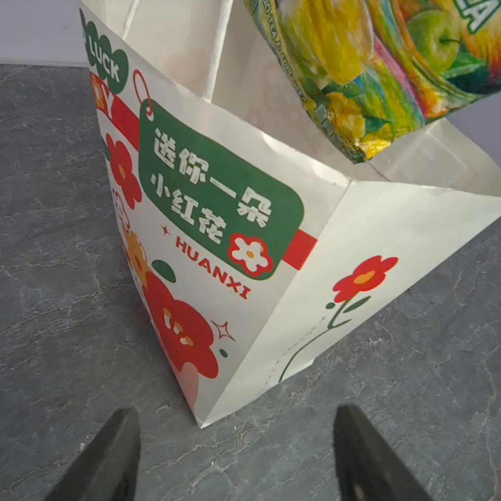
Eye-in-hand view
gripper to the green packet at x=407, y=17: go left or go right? right
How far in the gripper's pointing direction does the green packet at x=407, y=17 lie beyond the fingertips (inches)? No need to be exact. 4
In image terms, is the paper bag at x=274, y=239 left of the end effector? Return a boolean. false
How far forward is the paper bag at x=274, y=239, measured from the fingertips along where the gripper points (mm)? 82
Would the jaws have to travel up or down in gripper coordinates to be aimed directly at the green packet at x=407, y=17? up
